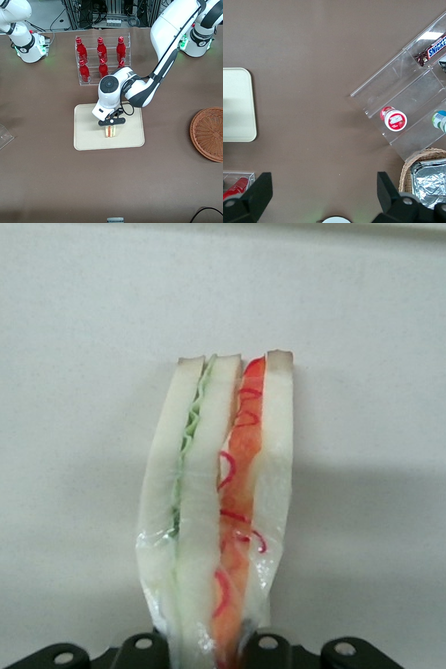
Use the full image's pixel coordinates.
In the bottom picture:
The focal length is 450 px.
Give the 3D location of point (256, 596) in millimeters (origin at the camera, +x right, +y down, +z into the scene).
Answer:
(10, 46, 134)

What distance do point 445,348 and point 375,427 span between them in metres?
0.048

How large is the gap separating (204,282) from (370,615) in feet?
0.589

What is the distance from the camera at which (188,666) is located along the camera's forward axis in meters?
0.122

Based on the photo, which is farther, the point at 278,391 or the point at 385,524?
the point at 385,524

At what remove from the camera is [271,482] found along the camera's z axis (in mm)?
155

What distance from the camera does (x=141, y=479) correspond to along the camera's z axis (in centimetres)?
21.3

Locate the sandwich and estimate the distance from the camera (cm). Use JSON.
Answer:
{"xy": [217, 541], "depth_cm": 14.1}

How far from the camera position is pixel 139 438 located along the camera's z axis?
0.211 meters

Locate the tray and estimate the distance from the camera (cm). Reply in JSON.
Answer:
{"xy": [9, 412], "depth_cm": 21.0}

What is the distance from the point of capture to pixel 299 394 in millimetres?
207

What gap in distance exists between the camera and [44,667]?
109 mm

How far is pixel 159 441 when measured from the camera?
168mm

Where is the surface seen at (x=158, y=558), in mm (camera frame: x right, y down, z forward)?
(-20, 35, 141)

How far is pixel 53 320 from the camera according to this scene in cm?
20.5

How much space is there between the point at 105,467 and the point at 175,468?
0.065 metres

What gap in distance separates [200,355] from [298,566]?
111mm

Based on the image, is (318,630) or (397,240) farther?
(318,630)
